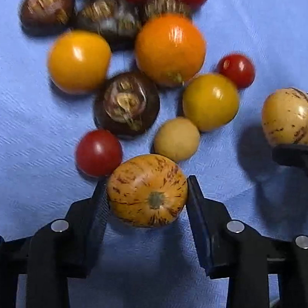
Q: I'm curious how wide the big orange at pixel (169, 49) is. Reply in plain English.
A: 4.3 cm or so.
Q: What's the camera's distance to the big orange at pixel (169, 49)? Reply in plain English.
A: Close to 12.8 cm.
